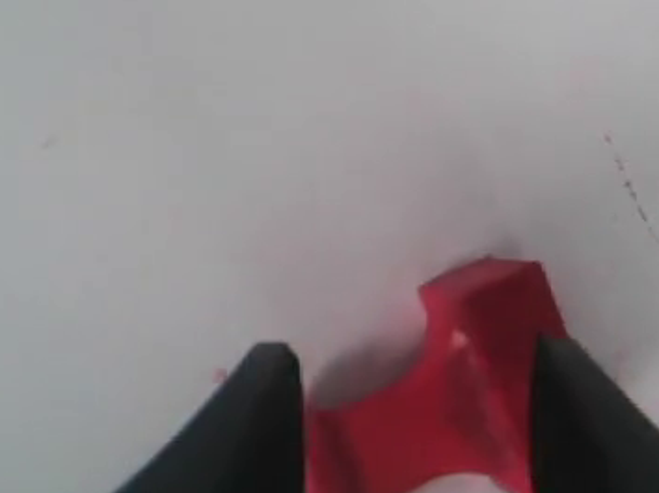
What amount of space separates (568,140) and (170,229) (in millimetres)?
86

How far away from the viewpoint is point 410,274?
17.7 centimetres

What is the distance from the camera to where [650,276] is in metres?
0.198

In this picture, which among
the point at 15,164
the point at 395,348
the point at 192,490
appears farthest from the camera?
the point at 395,348

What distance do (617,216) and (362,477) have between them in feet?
0.264

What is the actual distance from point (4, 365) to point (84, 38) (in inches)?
2.16

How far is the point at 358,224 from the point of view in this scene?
6.85 inches

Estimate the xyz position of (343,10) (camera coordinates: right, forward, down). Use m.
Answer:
(0.003, 0.176, -0.046)

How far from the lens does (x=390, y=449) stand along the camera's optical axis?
16.2 cm

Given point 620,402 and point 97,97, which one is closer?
point 620,402

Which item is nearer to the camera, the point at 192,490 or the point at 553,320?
the point at 192,490

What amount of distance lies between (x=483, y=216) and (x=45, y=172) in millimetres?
83

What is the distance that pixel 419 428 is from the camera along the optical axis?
0.163 metres

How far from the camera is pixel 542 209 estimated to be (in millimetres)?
188

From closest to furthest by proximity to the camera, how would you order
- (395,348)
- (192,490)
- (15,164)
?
(192,490) → (15,164) → (395,348)

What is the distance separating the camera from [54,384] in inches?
6.06

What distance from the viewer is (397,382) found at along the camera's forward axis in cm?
16.4

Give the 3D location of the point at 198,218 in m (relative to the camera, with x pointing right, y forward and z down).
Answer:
(-0.023, 0.164, -0.005)

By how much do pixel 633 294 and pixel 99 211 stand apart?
112mm

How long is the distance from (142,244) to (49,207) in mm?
16

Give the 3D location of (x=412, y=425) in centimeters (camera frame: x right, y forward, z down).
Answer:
(1.5, 16.2, 3.1)

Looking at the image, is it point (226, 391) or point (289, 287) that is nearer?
point (226, 391)

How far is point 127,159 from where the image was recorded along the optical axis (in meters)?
0.160
